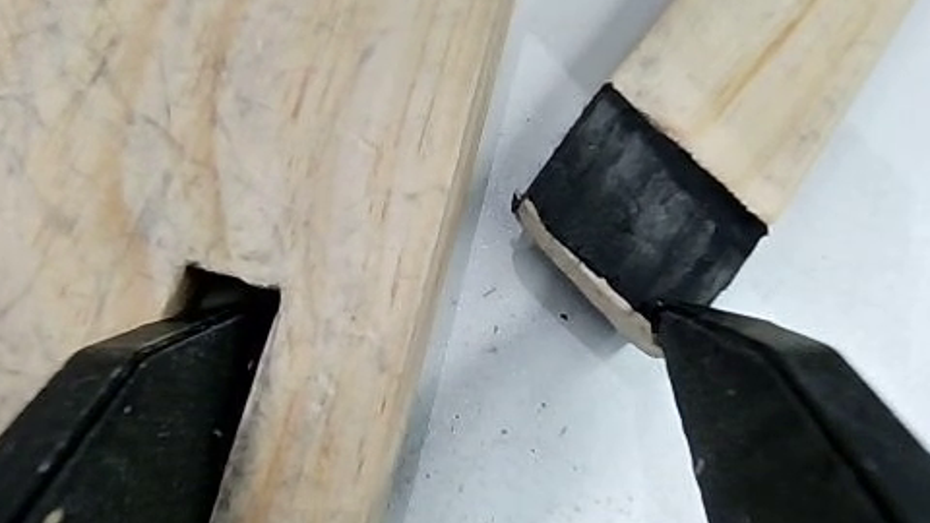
[request] Range to the black cap?
1. 9.6 cm
2. 4.8 cm
3. 2.4 cm
4. 1.2 cm
[reply] 1
[request] For my lab report, what is the width of the black cap?
[reply] 2.4 cm
[request] Give an estimate of the overall length of the black cap.
1. 3.5 cm
2. 2.4 cm
[reply] 1
